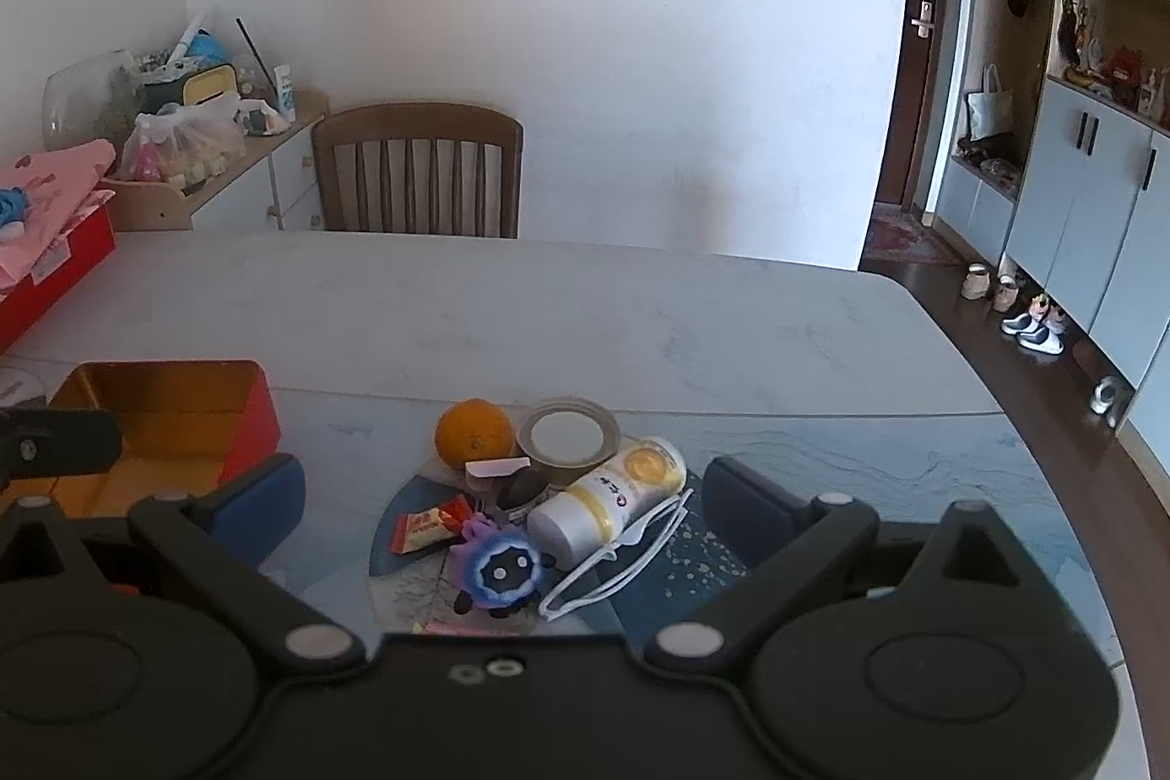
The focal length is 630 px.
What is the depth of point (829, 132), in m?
1.246
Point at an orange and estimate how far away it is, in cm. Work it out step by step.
Position in the image: (475, 430)
Edges: (435, 445), (509, 422)
Size in the image = sqrt((509 - 435)^2 + (445 - 422)^2) = 77 px
Actual size ≈ 5.3 cm
Depth = focal length * actual size / size in the image = 630 * 5.3 / 77 = 43.4 cm
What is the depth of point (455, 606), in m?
0.326
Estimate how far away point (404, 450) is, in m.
0.462
